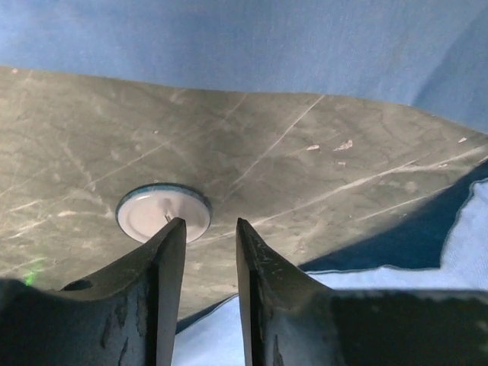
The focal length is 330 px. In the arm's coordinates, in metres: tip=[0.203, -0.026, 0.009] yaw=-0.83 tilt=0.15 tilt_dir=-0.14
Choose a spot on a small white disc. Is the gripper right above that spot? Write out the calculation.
Small white disc: pixel (163, 210)
Going straight down, the gripper lands at: (208, 214)
Gap right in the picture ≈ -0.020 m
Gap up in the picture ≈ 0.006 m
Picture right, in the arm's axes = (cos(yaw), sin(yaw)) = (cos(-0.83), sin(-0.83)) = (0.675, -0.738)
Picture up, in the arm's axes = (-sin(yaw), cos(yaw)) = (0.738, 0.675)
Move = gap right * picture right + gap up * picture up = -0.020 * (0.675, -0.738) + 0.006 * (0.738, 0.675) = (-0.009, 0.019) m
Goal = tip + move = (0.203, -0.026) + (-0.009, 0.019) = (0.194, -0.007) m
Length of the move = sqrt((-0.009)^2 + 0.019^2) = 0.021 m
Lined up (within 0.02 m)? 0.021 >= 0.02, so no
